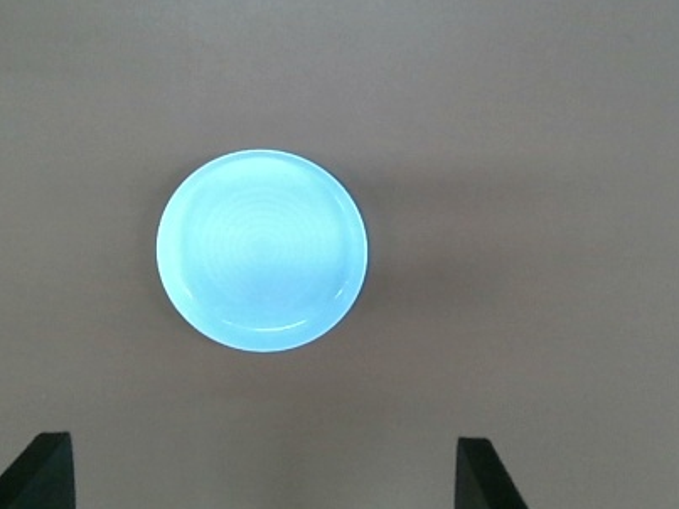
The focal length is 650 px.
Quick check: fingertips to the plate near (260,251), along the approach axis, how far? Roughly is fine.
43 cm
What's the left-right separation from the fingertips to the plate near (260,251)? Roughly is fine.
left: 3 cm
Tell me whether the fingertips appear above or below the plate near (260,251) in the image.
below
